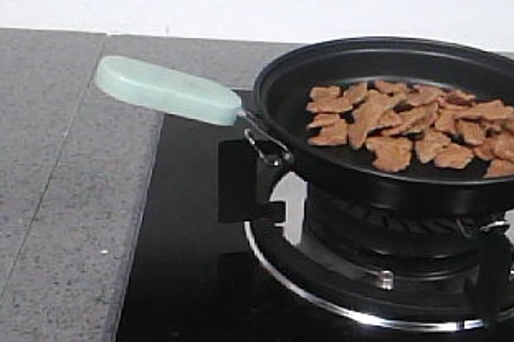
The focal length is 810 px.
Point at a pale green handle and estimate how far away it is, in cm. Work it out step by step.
Position in the image: (146, 85)
Edges: (96, 72), (240, 109)
Size in pixels = √((240 - 96)² + (109 - 72)²) = 149 px
True size ≈ 6.3 cm
Distance from the camera = focal length × true size / size in pixels = 810 × 6.3 / 149 = 34.2 cm
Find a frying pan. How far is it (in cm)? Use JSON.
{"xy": [425, 189], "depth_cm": 34.4}
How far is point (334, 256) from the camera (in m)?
0.422
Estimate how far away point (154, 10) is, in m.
0.671
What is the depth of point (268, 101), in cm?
41.4
